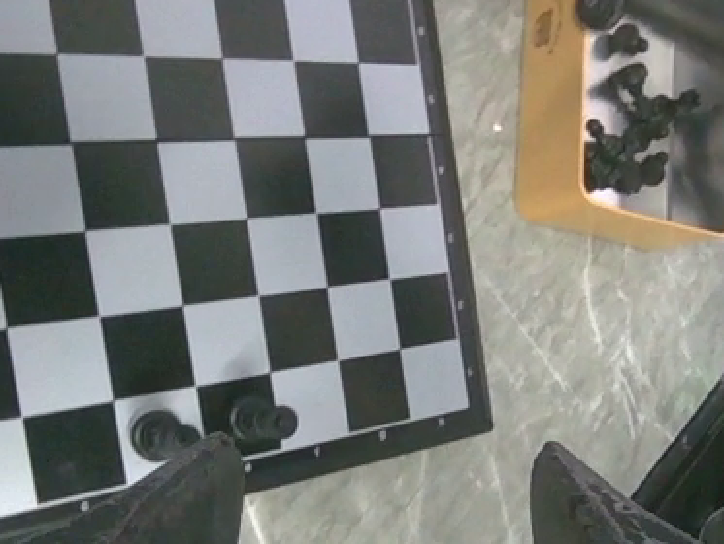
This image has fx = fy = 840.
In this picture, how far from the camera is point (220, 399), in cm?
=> 33.3 cm
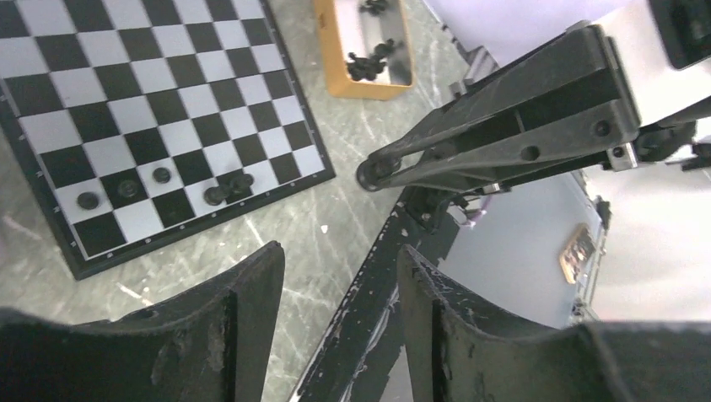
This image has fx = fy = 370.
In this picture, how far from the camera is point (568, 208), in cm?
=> 79.7 cm
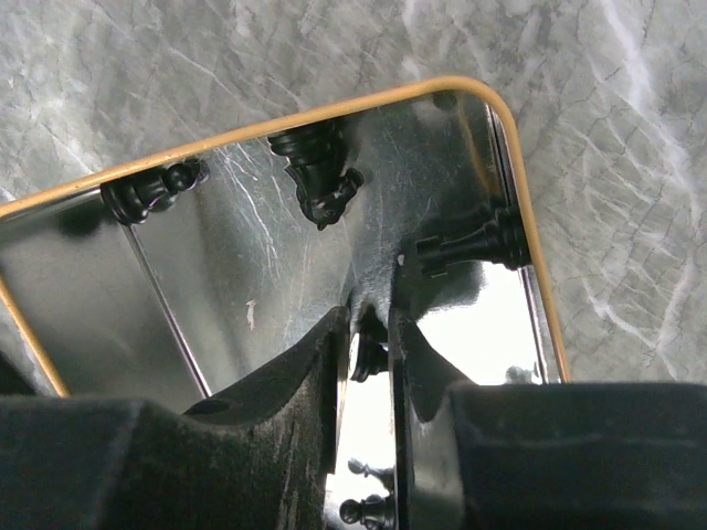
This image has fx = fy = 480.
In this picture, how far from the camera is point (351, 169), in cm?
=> 13.5 cm
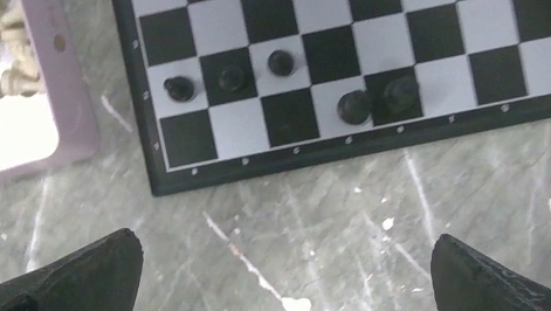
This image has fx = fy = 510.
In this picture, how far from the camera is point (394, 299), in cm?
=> 31.6 cm
